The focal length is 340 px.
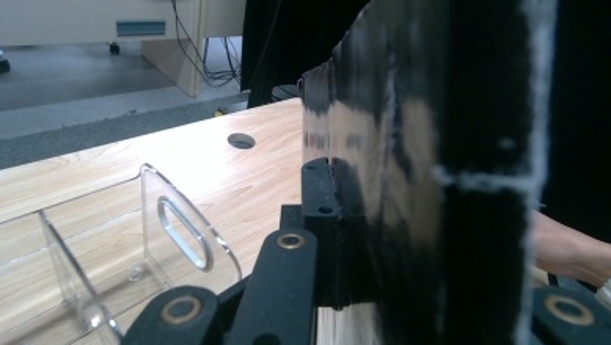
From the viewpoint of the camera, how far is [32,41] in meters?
1.188

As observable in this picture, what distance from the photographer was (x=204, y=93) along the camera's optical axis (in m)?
1.874

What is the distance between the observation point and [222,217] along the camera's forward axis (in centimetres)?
45.8

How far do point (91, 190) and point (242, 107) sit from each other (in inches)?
58.13

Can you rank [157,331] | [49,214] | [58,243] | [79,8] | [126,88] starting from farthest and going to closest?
[126,88], [79,8], [49,214], [58,243], [157,331]

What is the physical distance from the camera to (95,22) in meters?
1.294

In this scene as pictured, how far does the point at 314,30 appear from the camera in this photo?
1744 millimetres

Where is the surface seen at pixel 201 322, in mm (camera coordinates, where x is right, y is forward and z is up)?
(-17, 57, -25)

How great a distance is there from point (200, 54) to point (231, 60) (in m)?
0.281

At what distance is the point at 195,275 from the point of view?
11.40 inches

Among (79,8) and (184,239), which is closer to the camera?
(184,239)

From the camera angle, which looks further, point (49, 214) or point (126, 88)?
point (126, 88)

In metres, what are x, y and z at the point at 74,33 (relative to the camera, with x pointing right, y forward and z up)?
(-0.881, 1.264, 0.531)

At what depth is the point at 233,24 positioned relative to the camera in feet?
5.806

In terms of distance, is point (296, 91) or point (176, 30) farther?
point (296, 91)

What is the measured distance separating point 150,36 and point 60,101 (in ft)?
1.609

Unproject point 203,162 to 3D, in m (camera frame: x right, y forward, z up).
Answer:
(-0.162, 0.536, 0.016)

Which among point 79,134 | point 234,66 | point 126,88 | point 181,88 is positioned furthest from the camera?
point 234,66

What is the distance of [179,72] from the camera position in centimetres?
182.0

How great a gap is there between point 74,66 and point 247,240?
1.828 metres

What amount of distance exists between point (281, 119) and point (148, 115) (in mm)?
1125

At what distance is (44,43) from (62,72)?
50.6 centimetres

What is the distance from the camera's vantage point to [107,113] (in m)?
1.499
